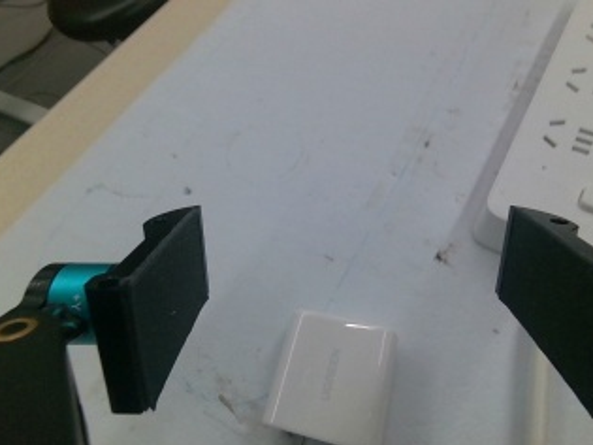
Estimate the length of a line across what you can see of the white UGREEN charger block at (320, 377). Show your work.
Actual size ≈ 4.5 cm
Endpoints: (280, 367), (388, 394)
Apparent size = sqrt((388 - 280)^2 + (394 - 367)^2) = 111 px
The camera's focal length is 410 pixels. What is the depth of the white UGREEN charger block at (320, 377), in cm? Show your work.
Depth = focal length * actual size / apparent size = 410 * 4.5 / 111 = 16.6 cm
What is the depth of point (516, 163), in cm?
20.0
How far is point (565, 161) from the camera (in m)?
0.20
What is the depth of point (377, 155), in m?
0.25
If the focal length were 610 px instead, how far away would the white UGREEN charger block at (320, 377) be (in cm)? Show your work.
Depth = focal length * actual size / apparent size = 610 * 4.5 / 111 = 24.7 cm
